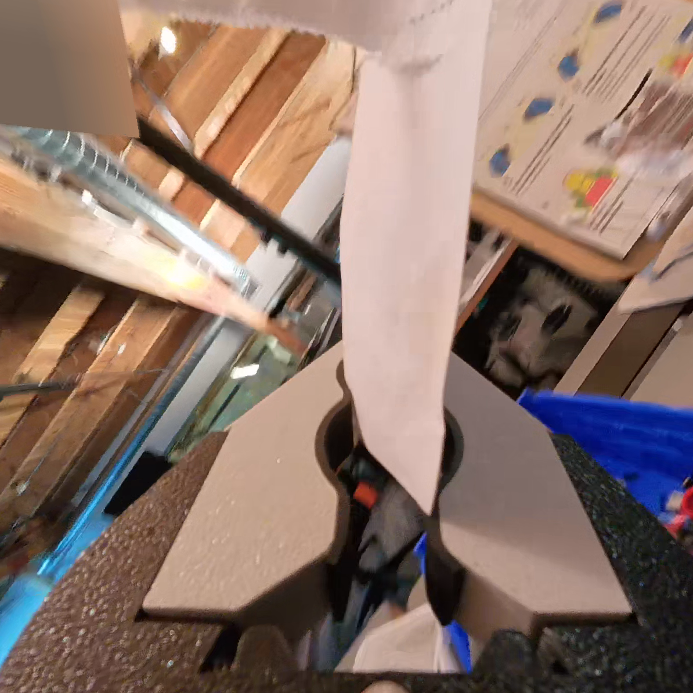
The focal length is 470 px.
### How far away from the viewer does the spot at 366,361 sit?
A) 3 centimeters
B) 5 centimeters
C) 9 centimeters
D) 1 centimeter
C

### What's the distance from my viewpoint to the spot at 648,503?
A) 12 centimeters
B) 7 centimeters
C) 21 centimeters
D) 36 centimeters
D

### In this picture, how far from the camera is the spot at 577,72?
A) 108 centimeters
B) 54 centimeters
B

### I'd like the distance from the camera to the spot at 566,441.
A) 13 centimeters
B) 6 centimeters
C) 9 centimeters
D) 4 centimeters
C

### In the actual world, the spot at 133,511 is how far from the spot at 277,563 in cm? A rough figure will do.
3 centimeters

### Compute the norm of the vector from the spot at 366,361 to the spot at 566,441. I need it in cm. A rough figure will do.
4 centimeters

